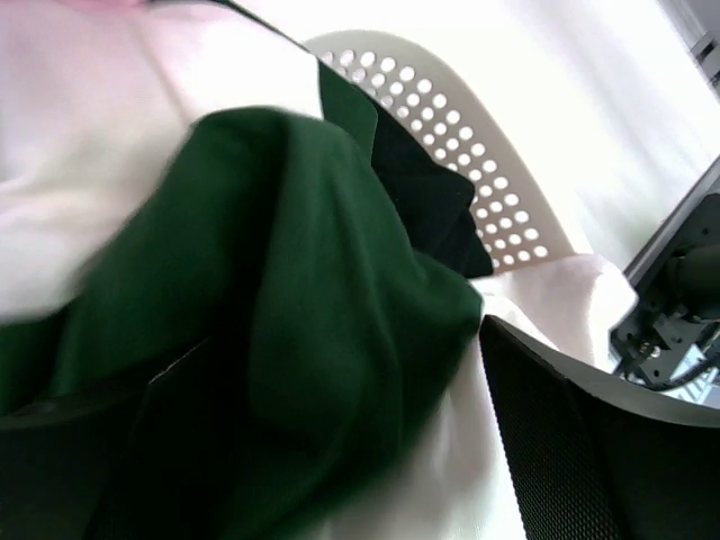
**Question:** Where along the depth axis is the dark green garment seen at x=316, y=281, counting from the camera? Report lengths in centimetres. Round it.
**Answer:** 11

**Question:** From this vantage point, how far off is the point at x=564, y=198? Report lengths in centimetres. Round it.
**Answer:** 36

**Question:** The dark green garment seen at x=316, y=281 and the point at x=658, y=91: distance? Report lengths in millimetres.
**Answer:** 460

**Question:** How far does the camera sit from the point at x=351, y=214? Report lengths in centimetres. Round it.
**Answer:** 12

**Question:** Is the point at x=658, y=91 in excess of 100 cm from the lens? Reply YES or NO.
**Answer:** NO.

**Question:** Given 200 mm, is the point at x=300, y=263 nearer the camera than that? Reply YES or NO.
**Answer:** YES.

